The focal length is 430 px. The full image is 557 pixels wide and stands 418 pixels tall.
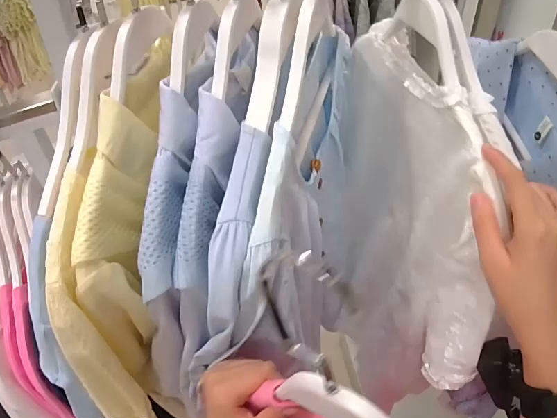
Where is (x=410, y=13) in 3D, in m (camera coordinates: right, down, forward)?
(0.116, -0.187, 0.357)

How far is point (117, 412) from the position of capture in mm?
398

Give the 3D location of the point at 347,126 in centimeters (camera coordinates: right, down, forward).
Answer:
(10.1, -12.4, 62.6)

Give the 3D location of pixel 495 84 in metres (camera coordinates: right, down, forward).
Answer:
(0.230, -0.143, 0.409)

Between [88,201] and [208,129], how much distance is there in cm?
11.0

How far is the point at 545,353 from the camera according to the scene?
0.25 metres

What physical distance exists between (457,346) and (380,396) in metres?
0.32

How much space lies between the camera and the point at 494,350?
12.04 inches

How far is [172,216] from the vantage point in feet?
1.07

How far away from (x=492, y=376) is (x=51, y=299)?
377 millimetres

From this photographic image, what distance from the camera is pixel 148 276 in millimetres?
319

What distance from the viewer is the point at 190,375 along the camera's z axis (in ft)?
1.28

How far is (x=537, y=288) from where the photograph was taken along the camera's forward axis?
0.25m

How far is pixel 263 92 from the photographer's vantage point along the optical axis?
0.34m

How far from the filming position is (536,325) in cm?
25.5

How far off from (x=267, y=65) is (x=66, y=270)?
0.23 metres
